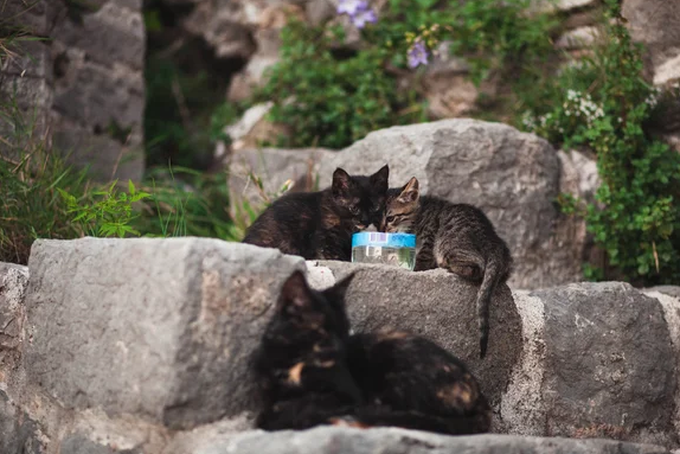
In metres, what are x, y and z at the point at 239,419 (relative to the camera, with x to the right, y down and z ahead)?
(-0.32, 0.61, 2.36)

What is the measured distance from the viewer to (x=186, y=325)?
2.26m

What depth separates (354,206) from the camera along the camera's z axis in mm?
3523

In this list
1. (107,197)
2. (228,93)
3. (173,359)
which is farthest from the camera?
(228,93)

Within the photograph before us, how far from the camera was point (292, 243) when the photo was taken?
334cm

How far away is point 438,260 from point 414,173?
878mm

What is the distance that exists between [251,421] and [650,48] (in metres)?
3.41

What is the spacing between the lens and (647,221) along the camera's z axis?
4029 mm

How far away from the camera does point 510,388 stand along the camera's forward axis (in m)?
3.19

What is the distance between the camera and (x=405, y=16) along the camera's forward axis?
5.84 m

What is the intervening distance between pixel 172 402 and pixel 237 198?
2.97 m

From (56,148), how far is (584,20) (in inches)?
139

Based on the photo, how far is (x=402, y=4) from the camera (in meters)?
5.80

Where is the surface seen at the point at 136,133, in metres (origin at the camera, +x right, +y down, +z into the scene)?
(-1.52, -0.70, 5.61)

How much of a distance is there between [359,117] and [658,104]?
6.72 feet

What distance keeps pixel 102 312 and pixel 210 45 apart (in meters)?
5.22

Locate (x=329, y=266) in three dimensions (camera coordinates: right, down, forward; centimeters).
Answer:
(-4, 15, 284)

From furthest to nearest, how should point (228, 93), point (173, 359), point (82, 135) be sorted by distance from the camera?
point (228, 93) > point (82, 135) > point (173, 359)

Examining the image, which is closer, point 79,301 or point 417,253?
point 79,301

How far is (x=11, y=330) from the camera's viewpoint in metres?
3.07

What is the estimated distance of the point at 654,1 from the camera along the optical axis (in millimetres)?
4384

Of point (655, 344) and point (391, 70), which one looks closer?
point (655, 344)
